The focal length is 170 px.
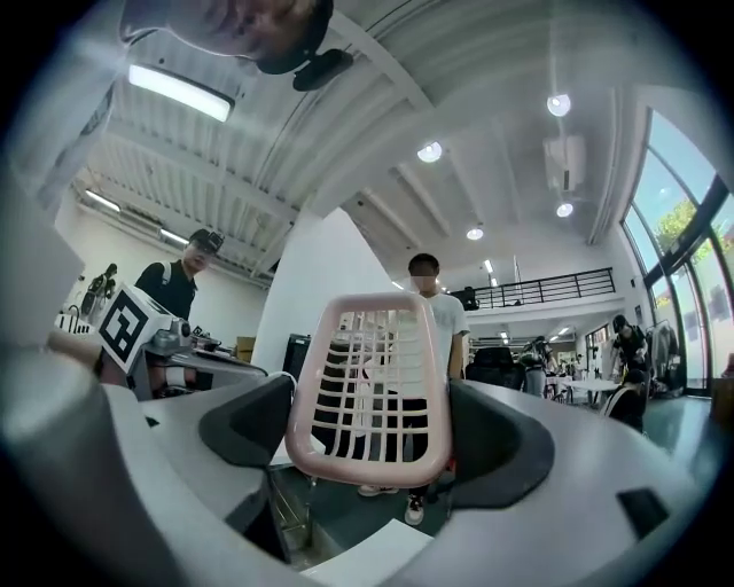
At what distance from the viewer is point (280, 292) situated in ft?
4.641

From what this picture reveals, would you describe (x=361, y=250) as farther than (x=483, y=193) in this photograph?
No

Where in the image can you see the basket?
(371,390)

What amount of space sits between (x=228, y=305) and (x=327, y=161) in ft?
12.353

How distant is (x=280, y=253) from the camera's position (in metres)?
2.653

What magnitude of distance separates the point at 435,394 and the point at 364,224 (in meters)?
6.174

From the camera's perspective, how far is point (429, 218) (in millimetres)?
5570

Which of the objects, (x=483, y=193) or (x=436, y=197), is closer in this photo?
(x=483, y=193)

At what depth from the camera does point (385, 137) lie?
0.931m

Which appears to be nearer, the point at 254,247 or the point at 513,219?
the point at 254,247

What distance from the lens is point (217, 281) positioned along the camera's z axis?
3196mm

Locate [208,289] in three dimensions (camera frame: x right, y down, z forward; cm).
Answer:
(-356.0, -11.9, 302.5)

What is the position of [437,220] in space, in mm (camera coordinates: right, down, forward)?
(2373, -2565, 5485)

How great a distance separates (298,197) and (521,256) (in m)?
6.110

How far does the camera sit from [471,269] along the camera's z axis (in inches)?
226.98

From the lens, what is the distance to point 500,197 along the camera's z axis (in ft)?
12.868

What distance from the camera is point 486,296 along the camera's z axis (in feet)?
16.626

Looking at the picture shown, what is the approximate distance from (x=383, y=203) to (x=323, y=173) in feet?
13.703
